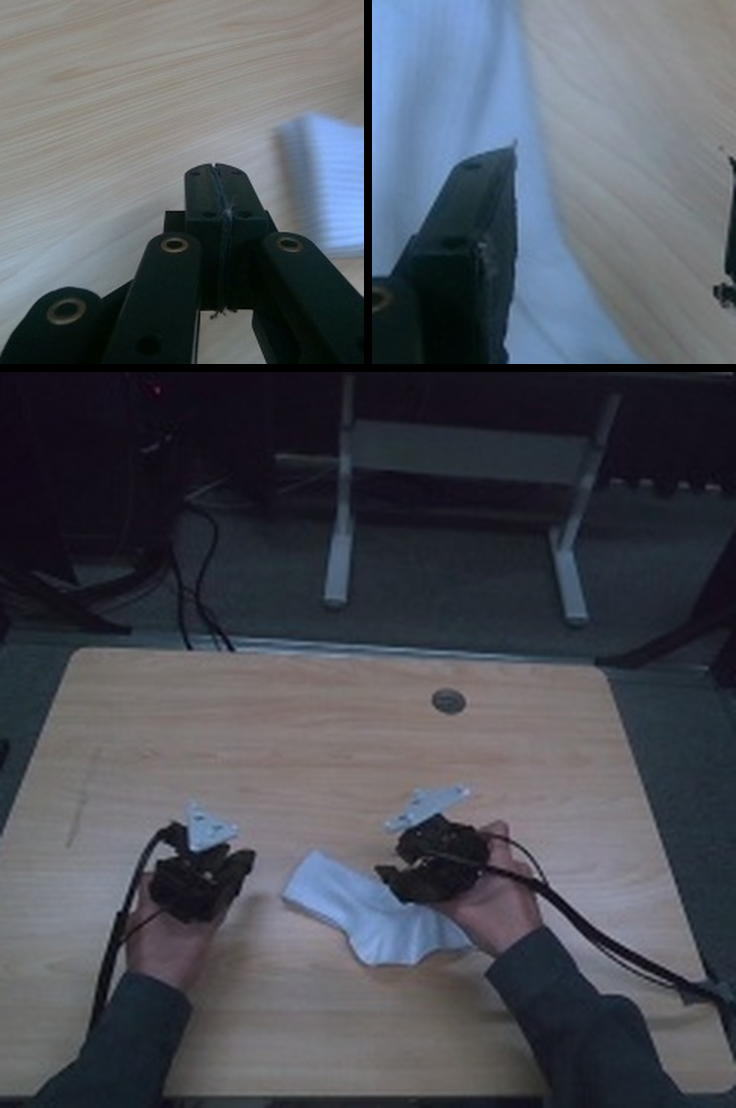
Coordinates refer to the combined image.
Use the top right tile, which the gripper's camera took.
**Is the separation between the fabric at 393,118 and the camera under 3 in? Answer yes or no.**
No.

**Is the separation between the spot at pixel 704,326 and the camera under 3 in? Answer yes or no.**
No.

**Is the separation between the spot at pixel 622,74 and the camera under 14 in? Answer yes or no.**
Yes.

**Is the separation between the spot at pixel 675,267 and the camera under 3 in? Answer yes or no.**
No.

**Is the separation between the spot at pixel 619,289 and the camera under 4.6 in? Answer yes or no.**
No.

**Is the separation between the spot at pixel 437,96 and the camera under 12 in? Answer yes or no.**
Yes.

